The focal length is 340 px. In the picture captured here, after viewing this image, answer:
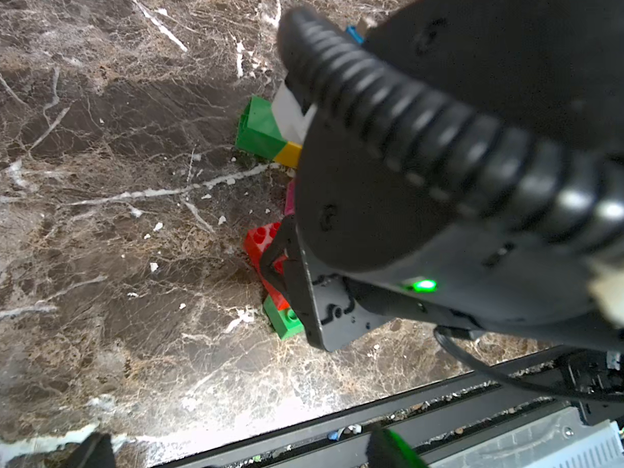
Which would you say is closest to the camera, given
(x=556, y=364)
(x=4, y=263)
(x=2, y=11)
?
(x=4, y=263)

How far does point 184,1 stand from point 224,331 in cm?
29.7

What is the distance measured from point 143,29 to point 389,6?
330mm

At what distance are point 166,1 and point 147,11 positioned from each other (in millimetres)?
25

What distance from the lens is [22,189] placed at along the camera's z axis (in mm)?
209

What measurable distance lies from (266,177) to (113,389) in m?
0.209

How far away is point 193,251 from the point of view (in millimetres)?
266

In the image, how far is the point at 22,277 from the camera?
19.6 centimetres

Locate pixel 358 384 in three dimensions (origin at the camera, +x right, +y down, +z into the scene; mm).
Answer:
(38, 126, 316)

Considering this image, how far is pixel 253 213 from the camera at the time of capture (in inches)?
12.02

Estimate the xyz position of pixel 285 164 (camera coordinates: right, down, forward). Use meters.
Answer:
(-0.029, -0.062, 0.334)

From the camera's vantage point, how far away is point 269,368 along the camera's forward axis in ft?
0.904

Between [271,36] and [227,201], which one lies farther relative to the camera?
[271,36]

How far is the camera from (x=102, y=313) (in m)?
0.218

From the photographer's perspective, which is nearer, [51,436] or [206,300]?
[51,436]

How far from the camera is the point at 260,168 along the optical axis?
0.321m

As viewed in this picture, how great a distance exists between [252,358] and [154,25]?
0.963 ft

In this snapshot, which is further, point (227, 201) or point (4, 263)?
point (227, 201)

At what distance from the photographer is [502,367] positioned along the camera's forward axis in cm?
41.6

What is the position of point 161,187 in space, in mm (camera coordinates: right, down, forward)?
(-125, -36, 265)

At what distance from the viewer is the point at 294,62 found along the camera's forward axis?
6.4 centimetres

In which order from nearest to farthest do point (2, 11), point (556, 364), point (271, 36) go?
point (2, 11), point (271, 36), point (556, 364)

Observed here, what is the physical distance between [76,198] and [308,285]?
0.190 metres
